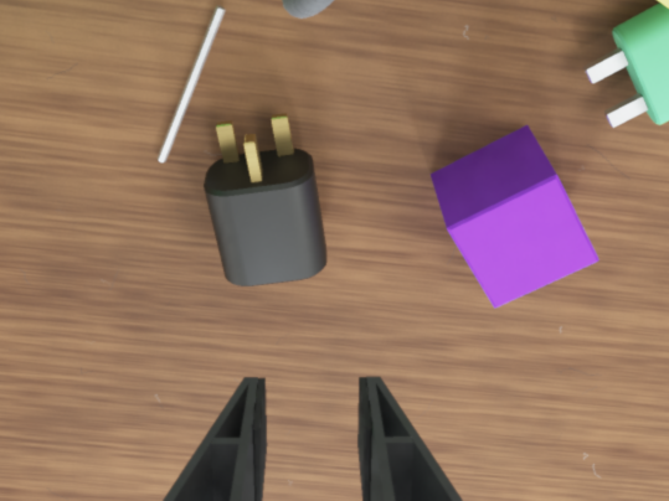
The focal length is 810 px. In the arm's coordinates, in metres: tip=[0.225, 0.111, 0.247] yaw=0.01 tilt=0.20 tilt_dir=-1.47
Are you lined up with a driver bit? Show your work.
Driver bit: pixel (191, 82)
Going straight down, the gripper lands at: (303, 88)
Offset right in the picture ≈ -0.043 m
Offset up in the picture ≈ 0.004 m
Picture right, in the arm's axes = (cos(yaw), sin(yaw)) = (cos(0.01), sin(0.01)) = (1.000, 0.010)
Picture up, in the arm's axes = (-sin(yaw), cos(yaw)) = (-0.010, 1.000)
Move = offset right × picture right + offset up × picture up = -0.043 × (1.000, 0.010) + 0.004 × (-0.010, 1.000) = (-0.043, 0.004) m
Target = tip + move = (0.225, 0.111) + (-0.043, 0.004) = (0.182, 0.115) m
Distance to move = √((-0.043)² + 0.004²) = 0.043 m
Lined up (within 0.02 m)? 0.043 ≥ 0.02, so no
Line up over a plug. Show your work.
Plug: pixel (659, 66)
Going straight down, the gripper lands at: (303, 88)
Offset right in the picture ≈ 0.133 m
Offset up in the picture ≈ 0.015 m
Picture right, in the arm's axes = (cos(yaw), sin(yaw)) = (cos(0.01), sin(0.01)) = (1.000, 0.010)
Picture up, in the arm's axes = (-sin(yaw), cos(yaw)) = (-0.010, 1.000)
Move = offset right × picture right + offset up × picture up = 0.133 × (1.000, 0.010) + 0.015 × (-0.010, 1.000) = (0.133, 0.016) m
Target = tip + move = (0.225, 0.111) + (0.133, 0.016) = (0.358, 0.127) m
Distance to move = √(0.133² + 0.016²) = 0.134 m
Lined up before the move (within 0.02 m)? 0.134 ≥ 0.02, so no
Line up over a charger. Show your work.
Charger: pixel (266, 208)
Going straight down, the gripper lands at: (303, 88)
Offset right in the picture ≈ -0.014 m
Offset up in the picture ≈ -0.036 m
Picture right, in the arm's axes = (cos(yaw), sin(yaw)) = (cos(0.01), sin(0.01)) = (1.000, 0.010)
Picture up, in the arm's axes = (-sin(yaw), cos(yaw)) = (-0.010, 1.000)
Move = offset right × picture right + offset up × picture up = -0.014 × (1.000, 0.010) + (-0.036) × (-0.010, 1.000) = (-0.014, -0.036) m
Target = tip + move = (0.225, 0.111) + (-0.014, -0.036) = (0.211, 0.075) m
Distance to move = √((-0.014)² + (-0.036)²) = 0.039 m
Lined up before the move (within 0.02 m)? 0.039 ≥ 0.02, so no
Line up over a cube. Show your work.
Cube: pixel (511, 217)
Going straight down, the gripper lands at: (303, 88)
Offset right in the picture ≈ 0.078 m
Offset up in the picture ≈ -0.034 m
Picture right, in the arm's axes = (cos(yaw), sin(yaw)) = (cos(0.01), sin(0.01)) = (1.000, 0.010)
Picture up, in the arm's axes = (-sin(yaw), cos(yaw)) = (-0.010, 1.000)
Move = offset right × picture right + offset up × picture up = 0.078 × (1.000, 0.010) + (-0.034) × (-0.010, 1.000) = (0.078, -0.033) m
Target = tip + move = (0.225, 0.111) + (0.078, -0.033) = (0.303, 0.078) m
Distance to move = √(0.078² + (-0.033)²) = 0.085 m
Lined up before the move (within 0.02 m)? 0.085 ≥ 0.02, so no
